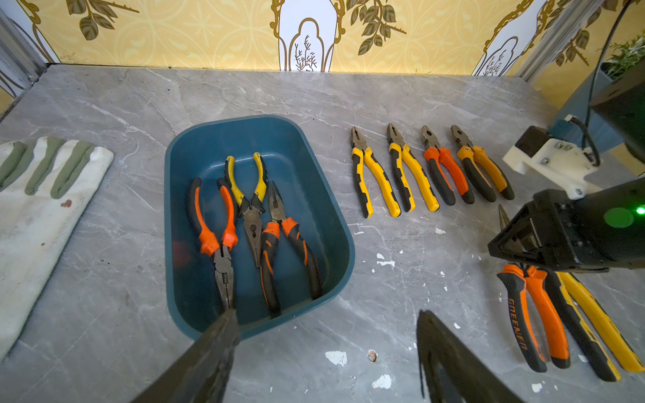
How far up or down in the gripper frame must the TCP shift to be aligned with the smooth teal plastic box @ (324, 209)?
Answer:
47 millimetres down.
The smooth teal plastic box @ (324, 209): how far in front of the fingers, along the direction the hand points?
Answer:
169 millimetres forward.
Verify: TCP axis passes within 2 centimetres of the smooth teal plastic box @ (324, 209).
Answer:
no
